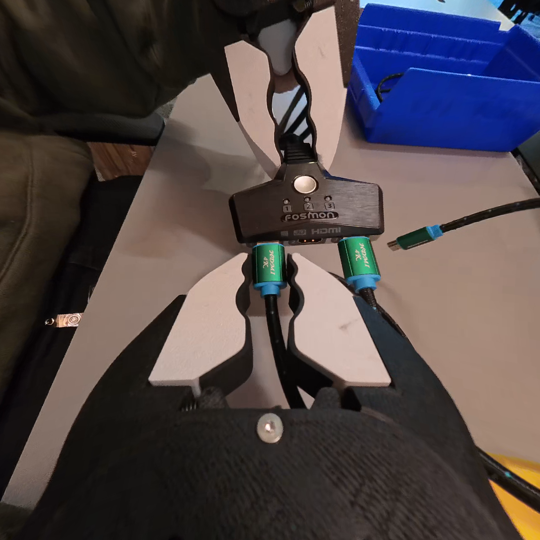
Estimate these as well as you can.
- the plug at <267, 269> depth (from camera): 12.6cm
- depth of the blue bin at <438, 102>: 30.9cm
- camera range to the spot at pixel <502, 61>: 41.2cm
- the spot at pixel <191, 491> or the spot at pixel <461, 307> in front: The spot at pixel <191, 491>
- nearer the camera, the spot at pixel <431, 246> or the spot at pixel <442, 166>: The spot at pixel <431, 246>
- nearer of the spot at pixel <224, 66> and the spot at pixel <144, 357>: The spot at pixel <144, 357>
